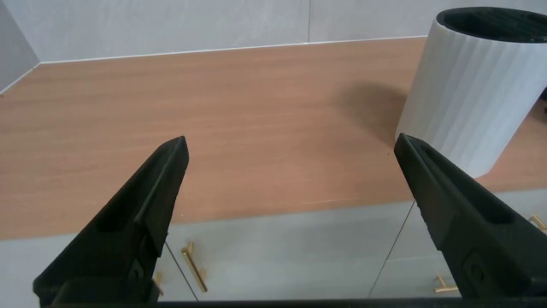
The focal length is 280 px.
Query: What's the camera's distance to the holder near 479,85?
Result: about 325 mm
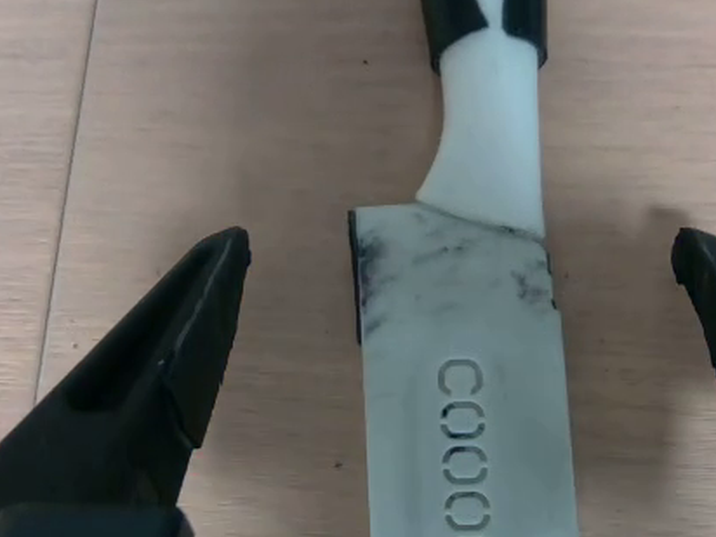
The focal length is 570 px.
Query: What's the camera's distance to the surface at 266,355?
Result: about 156 mm
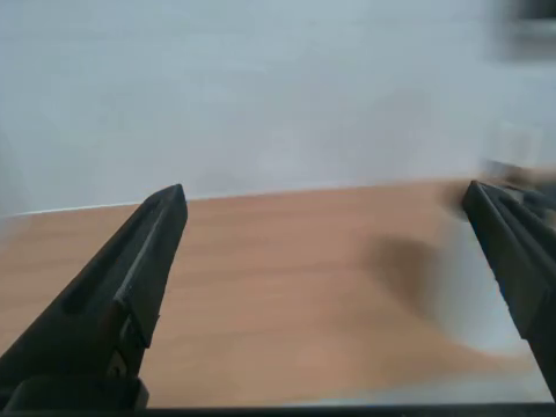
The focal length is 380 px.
Query: What's the camera's distance to the holder near 458,290?
Result: about 522 mm
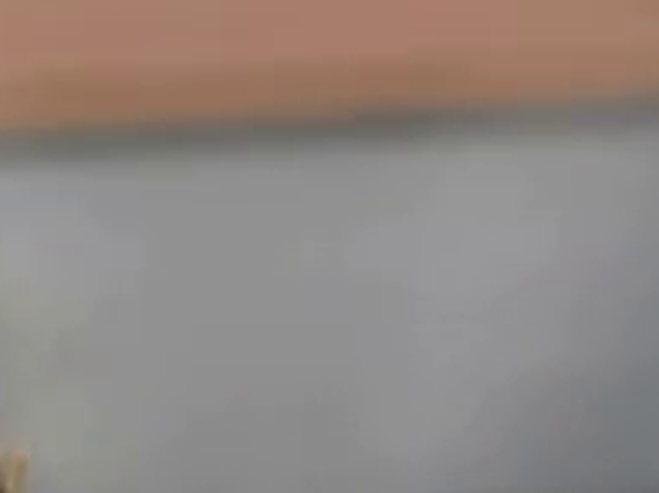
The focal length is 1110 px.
Query: What's the camera's distance to the surface at 643,1?
Result: about 332 mm
